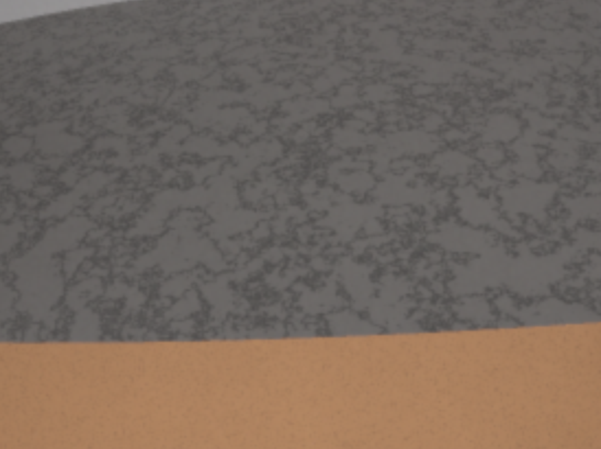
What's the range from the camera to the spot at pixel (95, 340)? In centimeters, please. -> approx. 185.9 centimetres
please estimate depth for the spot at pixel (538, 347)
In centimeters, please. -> approx. 54.0 centimetres
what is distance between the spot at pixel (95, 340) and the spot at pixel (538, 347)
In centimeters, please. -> approx. 158.3 centimetres
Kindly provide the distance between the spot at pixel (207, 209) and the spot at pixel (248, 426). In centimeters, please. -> approx. 183.2 centimetres
